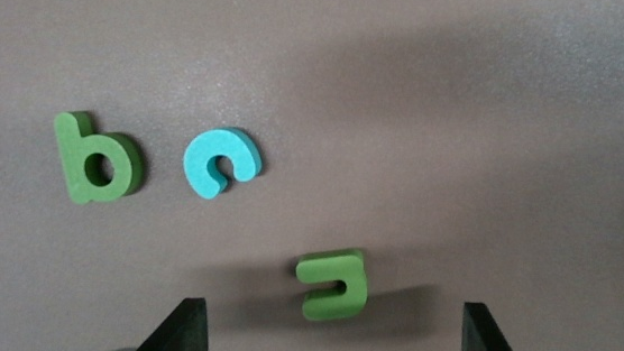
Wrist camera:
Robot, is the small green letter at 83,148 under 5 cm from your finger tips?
No.
